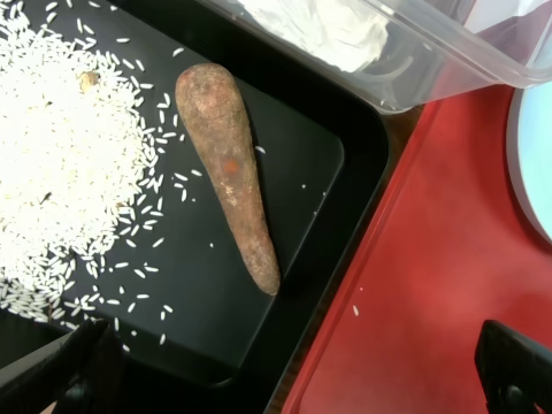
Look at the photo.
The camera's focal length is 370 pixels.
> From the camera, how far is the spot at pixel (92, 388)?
~8.7 centimetres
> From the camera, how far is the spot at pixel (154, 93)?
~20.2 centimetres
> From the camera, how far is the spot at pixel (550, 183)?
~24.3 centimetres
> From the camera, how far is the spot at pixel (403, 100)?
~20.7 centimetres
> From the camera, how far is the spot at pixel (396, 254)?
~23.0 centimetres
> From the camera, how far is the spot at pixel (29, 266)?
~19.7 centimetres
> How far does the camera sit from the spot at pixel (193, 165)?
~20.7 centimetres
